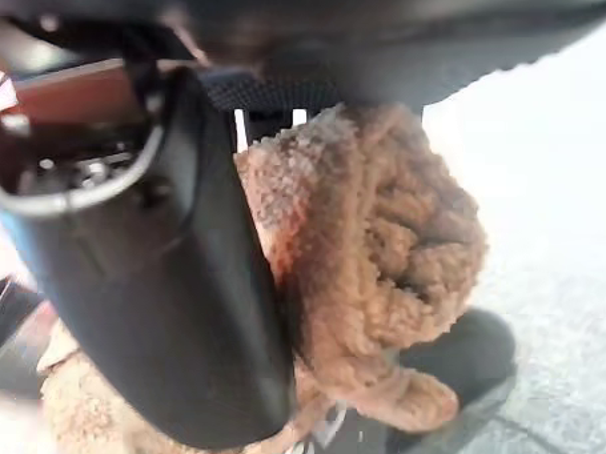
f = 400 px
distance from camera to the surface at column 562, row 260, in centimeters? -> approximately 44.1 cm
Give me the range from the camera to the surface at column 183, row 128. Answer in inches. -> approximately 2.4 in
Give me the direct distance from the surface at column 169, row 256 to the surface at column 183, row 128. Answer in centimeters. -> approximately 2.0 cm
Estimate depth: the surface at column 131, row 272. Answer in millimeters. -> approximately 63 mm
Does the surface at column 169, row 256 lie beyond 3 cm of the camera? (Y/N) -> Y
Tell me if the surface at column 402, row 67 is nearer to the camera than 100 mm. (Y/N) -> Y
